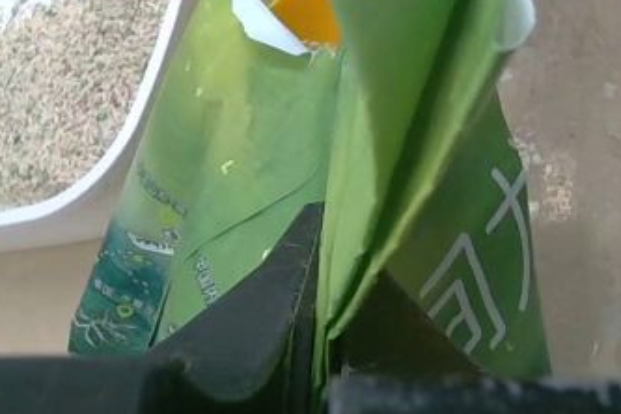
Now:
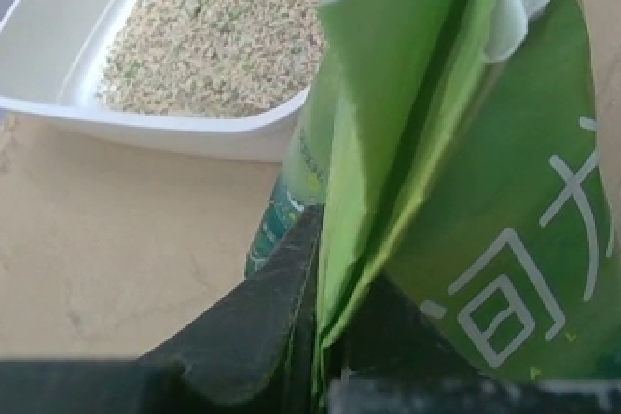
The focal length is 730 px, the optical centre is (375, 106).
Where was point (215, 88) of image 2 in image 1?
[23, 174]
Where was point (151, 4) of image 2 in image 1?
out of view
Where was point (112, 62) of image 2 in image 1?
out of view
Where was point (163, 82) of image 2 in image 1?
out of view
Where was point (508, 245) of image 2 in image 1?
moved
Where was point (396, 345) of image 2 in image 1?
on the gripper
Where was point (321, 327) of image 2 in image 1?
on the gripper
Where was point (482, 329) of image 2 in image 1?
hidden
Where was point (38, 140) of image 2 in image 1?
out of view
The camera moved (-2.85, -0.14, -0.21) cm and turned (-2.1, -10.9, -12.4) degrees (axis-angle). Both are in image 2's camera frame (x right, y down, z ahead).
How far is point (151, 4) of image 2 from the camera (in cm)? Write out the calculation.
In image 1: out of view, so can't triangulate
Depth ≈ 62.9 cm
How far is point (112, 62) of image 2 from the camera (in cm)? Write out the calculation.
In image 1: out of view, so can't triangulate
Depth ≈ 60.9 cm
